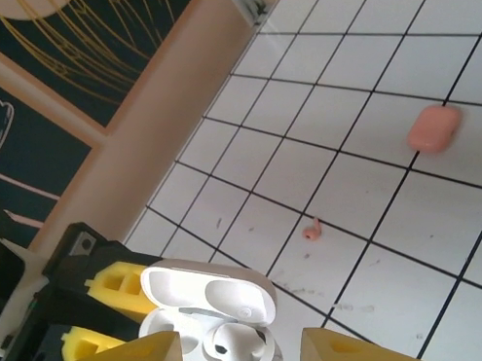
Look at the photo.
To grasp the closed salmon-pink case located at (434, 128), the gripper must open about 4.7 cm.
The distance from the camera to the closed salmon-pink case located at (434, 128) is 44.2 cm.
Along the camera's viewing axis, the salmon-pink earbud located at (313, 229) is 49.0 cm out.
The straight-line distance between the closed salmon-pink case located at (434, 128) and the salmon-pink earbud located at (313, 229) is 18.3 cm.
